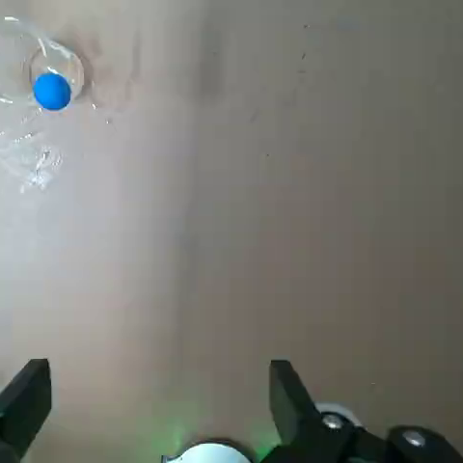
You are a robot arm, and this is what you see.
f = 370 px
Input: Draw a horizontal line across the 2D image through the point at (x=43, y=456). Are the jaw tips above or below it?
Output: above
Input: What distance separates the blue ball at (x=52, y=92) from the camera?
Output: approximately 34.8 cm
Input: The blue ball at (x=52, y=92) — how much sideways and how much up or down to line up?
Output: left 11.5 cm; up 16.3 cm
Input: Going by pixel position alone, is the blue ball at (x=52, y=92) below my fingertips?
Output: no
